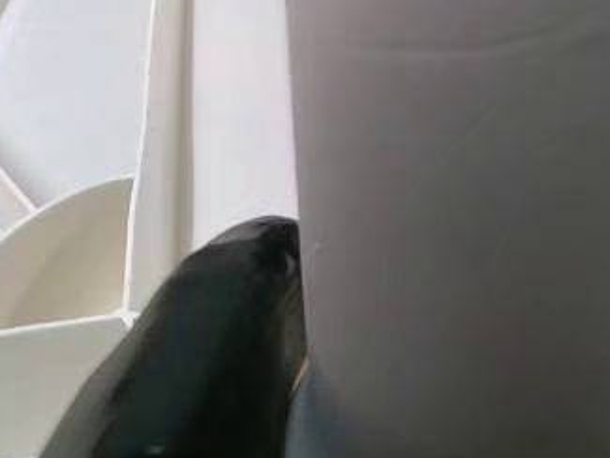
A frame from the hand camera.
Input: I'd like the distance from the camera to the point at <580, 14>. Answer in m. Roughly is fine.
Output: 0.05
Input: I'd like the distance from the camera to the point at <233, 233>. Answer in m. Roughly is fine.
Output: 0.08
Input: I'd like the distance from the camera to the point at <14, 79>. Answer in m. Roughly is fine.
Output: 0.21
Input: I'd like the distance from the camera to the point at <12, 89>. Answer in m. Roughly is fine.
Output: 0.21
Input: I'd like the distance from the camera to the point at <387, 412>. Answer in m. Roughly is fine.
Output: 0.06
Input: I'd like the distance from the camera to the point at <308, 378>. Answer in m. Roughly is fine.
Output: 0.07
